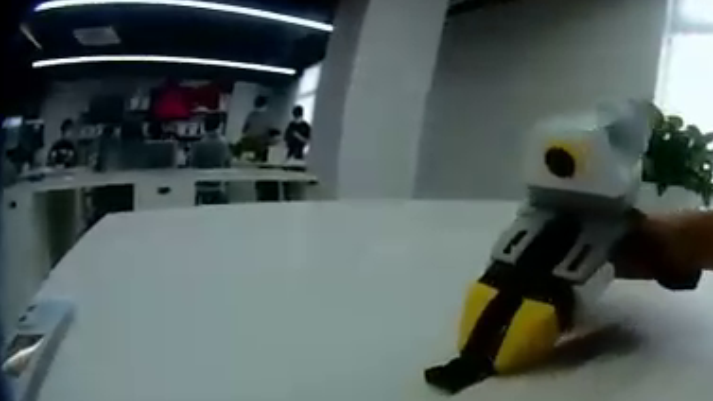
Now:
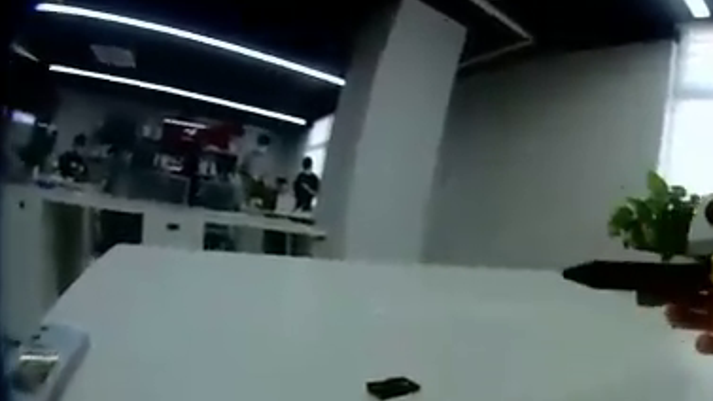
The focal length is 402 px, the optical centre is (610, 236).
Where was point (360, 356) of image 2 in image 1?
[347, 291]
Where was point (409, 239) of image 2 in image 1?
[401, 178]
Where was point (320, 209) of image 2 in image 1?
[312, 155]
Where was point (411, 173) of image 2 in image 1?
[403, 113]
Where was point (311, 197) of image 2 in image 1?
[302, 145]
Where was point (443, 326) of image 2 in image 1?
[435, 257]
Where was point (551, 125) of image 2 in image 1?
[545, 60]
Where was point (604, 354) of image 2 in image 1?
hidden
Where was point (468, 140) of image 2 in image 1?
[458, 79]
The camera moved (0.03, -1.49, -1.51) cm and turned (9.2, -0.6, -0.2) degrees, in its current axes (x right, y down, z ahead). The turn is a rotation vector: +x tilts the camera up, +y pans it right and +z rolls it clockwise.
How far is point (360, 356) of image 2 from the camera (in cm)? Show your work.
In image 1: (347, 291)
Lens distortion: too large to triangulate
Depth by eye ≈ 29.4 cm
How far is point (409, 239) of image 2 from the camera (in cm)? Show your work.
In image 1: (401, 178)
Lens distortion: too large to triangulate
Depth by eye ≈ 272.7 cm
